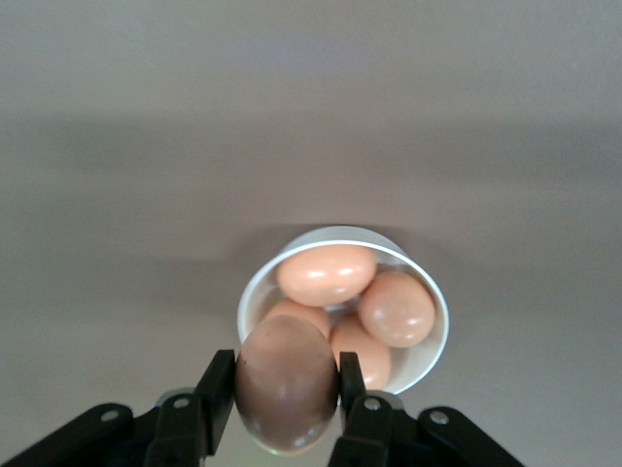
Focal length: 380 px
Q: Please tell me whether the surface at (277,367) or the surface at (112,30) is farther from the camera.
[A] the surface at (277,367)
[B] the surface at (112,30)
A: [B] the surface at (112,30)
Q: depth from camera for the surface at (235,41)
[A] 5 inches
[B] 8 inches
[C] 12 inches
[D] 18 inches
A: [B] 8 inches
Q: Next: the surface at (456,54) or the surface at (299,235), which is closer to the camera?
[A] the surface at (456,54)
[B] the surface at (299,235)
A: [A] the surface at (456,54)
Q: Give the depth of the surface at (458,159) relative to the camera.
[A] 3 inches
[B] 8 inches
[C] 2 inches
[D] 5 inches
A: [B] 8 inches
